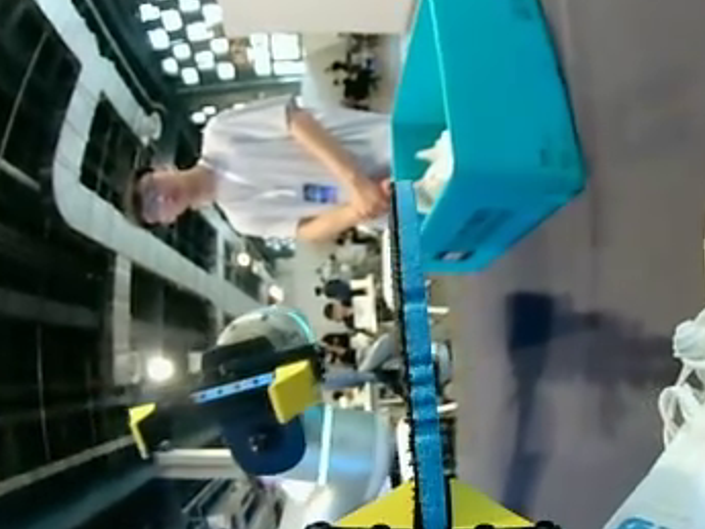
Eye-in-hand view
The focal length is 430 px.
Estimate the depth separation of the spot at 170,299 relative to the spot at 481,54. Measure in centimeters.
679 cm.
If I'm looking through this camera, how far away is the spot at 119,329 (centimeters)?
573 cm.
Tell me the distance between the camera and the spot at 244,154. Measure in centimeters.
122 cm.
